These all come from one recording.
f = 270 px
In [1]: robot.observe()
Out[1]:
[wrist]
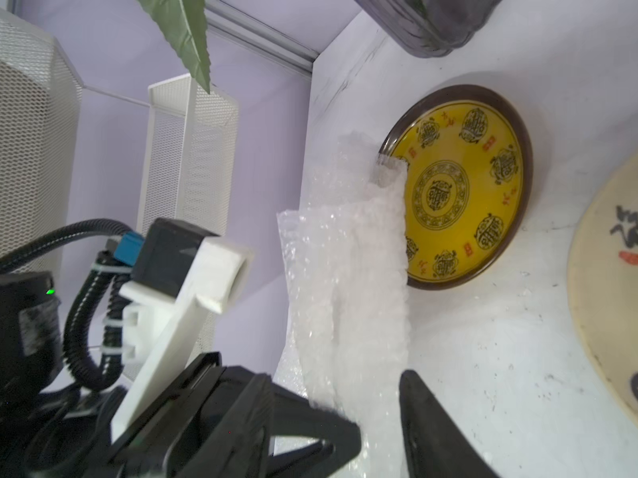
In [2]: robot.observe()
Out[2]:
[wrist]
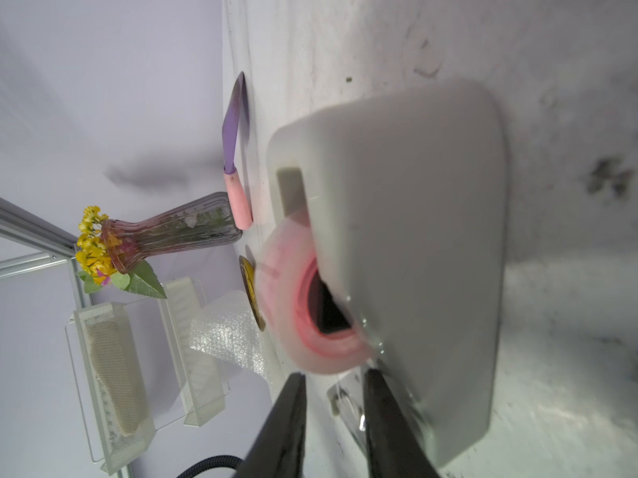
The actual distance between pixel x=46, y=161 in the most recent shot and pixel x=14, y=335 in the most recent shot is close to 52.2 cm.
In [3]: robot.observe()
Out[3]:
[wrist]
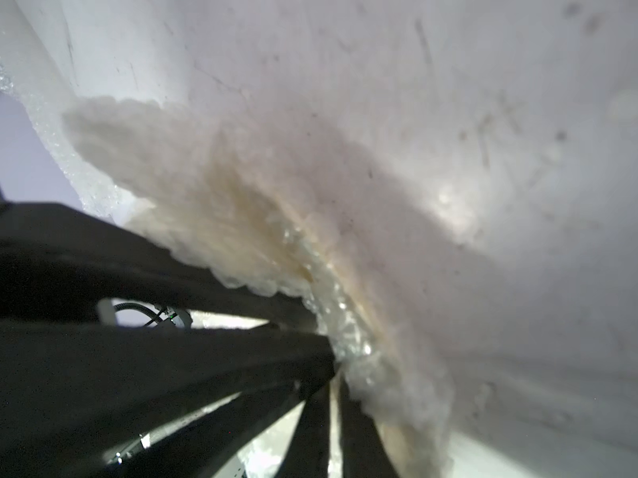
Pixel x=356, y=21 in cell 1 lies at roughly 41.0 cm from the camera.
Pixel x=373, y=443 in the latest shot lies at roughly 6.5 cm from the camera.
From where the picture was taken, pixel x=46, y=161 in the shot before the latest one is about 44.7 cm away.
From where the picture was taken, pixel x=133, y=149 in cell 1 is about 42.7 cm away.
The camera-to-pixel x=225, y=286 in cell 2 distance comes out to 87.5 cm.
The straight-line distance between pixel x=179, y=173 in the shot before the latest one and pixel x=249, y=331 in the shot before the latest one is 38.4 cm.
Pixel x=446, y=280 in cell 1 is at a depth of 21.8 cm.
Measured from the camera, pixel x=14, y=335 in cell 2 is 69.8 cm away.
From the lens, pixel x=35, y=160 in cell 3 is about 46.6 cm away.
